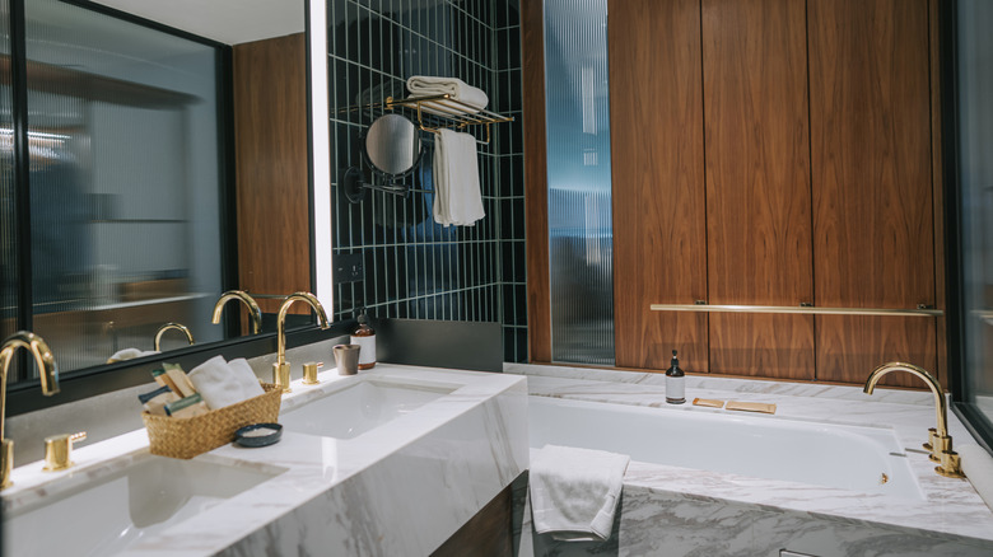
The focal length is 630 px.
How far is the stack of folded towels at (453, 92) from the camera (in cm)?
248.8
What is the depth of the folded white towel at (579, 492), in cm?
182.5
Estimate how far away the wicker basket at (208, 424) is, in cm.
116.6
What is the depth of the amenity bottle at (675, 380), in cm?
259.0
